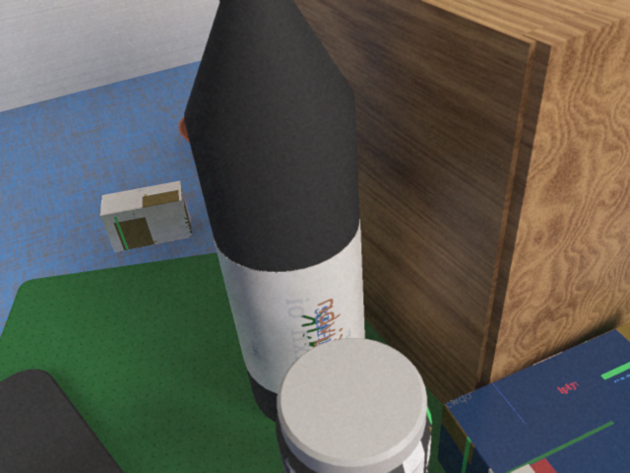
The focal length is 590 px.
the box at (146, 216) camera depth: 0.568 m.
camera range gap the point at (51, 466) over the point at (471, 443): 0.070 m.
the point at (385, 323) or the point at (142, 69) farther away: The point at (142, 69).
the point at (41, 464) vs the point at (115, 35) nearer camera: The point at (41, 464).
depth at the point at (582, 284): 0.355 m.
distance between the box at (146, 216) and the point at (51, 466): 0.244 m.
